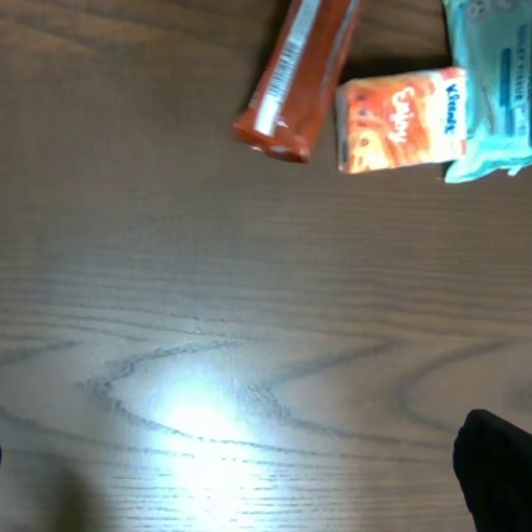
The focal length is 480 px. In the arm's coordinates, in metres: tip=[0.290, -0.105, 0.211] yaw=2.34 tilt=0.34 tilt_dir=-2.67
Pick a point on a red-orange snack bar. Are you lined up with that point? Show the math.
Red-orange snack bar: pixel (278, 124)
Spot straight below the gripper: (189, 272)
Offset right in the picture ≈ 0.052 m
Offset up in the picture ≈ 0.092 m
Picture right, in the arm's axes = (cos(yaw), sin(yaw)) = (cos(2.34), sin(2.34)) = (-0.696, 0.718)
Picture up, in the arm's axes = (-sin(yaw), cos(yaw)) = (-0.718, -0.696)
Move = offset right · picture right + offset up · picture up = 0.052 · (-0.696, 0.718) + 0.092 · (-0.718, -0.696) = (-0.102, -0.027) m
New position = tip + move = (0.290, -0.105) + (-0.102, -0.027) = (0.188, -0.132) m
Length of the move = √((-0.102)² + (-0.027)²) = 0.106 m
Lined up (within 0.02 m)? 0.106 ≥ 0.02, so no
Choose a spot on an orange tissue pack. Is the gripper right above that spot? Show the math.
Orange tissue pack: pixel (401, 111)
Spot straight below the gripper: (189, 272)
Offset right in the picture ≈ 0.121 m
Offset up in the picture ≈ 0.100 m
Picture right, in the arm's axes = (cos(yaw), sin(yaw)) = (cos(2.34), sin(2.34)) = (-0.696, 0.718)
Picture up, in the arm's axes = (-sin(yaw), cos(yaw)) = (-0.718, -0.696)
Move = offset right · picture right + offset up · picture up = 0.121 · (-0.696, 0.718) + 0.100 · (-0.718, -0.696) = (-0.156, 0.017) m
New position = tip + move = (0.290, -0.105) + (-0.156, 0.017) = (0.134, -0.088) m
Length of the move = √((-0.156)² + 0.017²) = 0.157 m
Lined up (within 0.02 m)? 0.157 ≥ 0.02, so no
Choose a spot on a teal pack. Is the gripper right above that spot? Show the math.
Teal pack: pixel (489, 22)
Spot straight below the gripper: (189, 272)
Offset right in the picture ≈ 0.177 m
Offset up in the picture ≈ 0.154 m
Picture right, in the arm's axes = (cos(yaw), sin(yaw)) = (cos(2.34), sin(2.34)) = (-0.696, 0.718)
Picture up, in the arm's axes = (-sin(yaw), cos(yaw)) = (-0.718, -0.696)
Move = offset right · picture right + offset up · picture up = 0.177 · (-0.696, 0.718) + 0.154 · (-0.718, -0.696) = (-0.234, 0.020) m
New position = tip + move = (0.290, -0.105) + (-0.234, 0.020) = (0.056, -0.085) m
Length of the move = √((-0.234)² + 0.020²) = 0.235 m
Lined up (within 0.02 m)? 0.235 ≥ 0.02, so no
